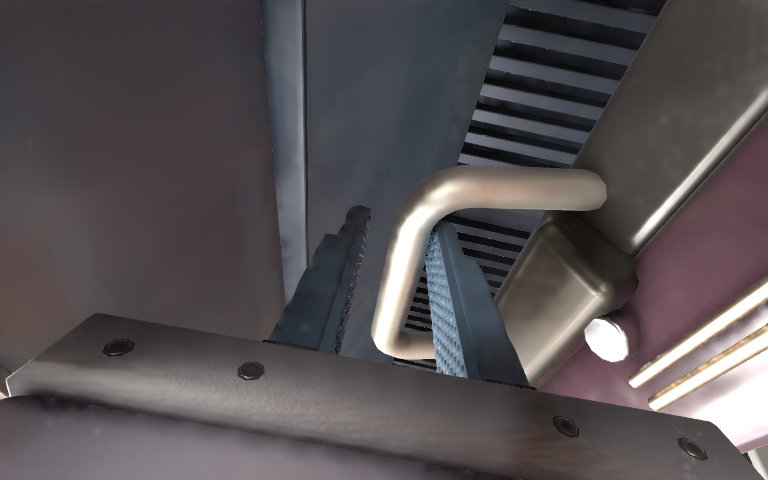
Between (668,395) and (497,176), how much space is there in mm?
107

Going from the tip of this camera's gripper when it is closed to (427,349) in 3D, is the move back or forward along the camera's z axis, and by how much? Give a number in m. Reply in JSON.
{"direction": "forward", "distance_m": 0.058}

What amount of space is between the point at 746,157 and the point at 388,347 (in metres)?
0.197

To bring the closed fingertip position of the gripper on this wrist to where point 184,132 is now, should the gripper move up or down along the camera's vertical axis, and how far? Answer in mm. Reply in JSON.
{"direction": "up", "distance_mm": 53}

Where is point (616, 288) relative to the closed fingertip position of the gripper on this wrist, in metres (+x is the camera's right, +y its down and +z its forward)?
(0.088, 0.023, -0.049)

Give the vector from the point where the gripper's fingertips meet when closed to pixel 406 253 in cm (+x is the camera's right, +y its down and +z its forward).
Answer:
(0.3, 1.0, -2.3)

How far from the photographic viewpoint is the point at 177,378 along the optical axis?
6.5cm

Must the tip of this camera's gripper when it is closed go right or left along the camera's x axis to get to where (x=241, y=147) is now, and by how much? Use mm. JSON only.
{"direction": "left", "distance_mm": 102}

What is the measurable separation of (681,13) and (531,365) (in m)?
0.166

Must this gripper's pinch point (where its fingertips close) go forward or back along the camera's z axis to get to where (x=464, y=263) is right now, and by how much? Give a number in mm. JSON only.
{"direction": "back", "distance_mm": 51}

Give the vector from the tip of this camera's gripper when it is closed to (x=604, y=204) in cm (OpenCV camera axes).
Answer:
(9.2, -1.3, -3.3)

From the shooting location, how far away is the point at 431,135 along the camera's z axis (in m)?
0.508

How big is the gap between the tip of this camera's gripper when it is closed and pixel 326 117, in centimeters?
13.7

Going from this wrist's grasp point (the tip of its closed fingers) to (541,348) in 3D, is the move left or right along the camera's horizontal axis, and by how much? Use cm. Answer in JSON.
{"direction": "right", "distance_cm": 7.3}

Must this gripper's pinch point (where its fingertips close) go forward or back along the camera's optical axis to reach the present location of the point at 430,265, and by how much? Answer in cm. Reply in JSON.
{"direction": "back", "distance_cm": 2.1}

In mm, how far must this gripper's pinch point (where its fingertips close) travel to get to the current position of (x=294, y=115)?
128

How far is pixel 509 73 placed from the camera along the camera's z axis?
0.597 m

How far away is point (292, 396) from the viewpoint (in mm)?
66

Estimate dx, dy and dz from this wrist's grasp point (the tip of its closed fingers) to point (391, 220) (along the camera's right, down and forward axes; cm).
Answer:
(0.3, -2.4, 33.5)

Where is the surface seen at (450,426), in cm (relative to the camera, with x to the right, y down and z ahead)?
(1.1, 3.2, 6.6)
